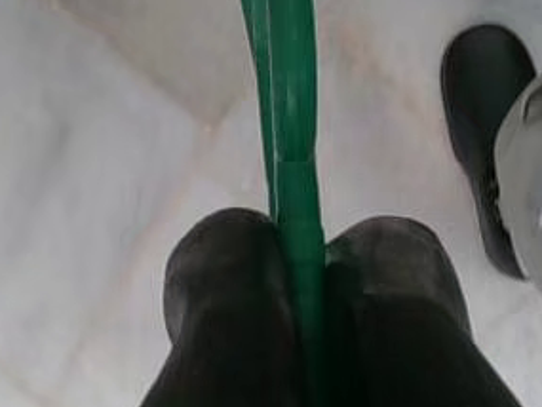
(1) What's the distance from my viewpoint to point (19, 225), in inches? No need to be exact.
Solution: I'd estimate 26 inches.
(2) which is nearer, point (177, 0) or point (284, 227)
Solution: The nearer one is point (284, 227).
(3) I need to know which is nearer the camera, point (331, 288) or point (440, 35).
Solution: point (331, 288)
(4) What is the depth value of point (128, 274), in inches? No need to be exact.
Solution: I'd say 25 inches.
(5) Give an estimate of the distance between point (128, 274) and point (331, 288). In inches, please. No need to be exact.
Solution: Roughly 23 inches in a straight line.
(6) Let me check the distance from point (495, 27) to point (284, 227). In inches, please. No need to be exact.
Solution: That's roughly 21 inches.
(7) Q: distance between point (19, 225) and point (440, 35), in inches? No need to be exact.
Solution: Best guess: 15 inches.
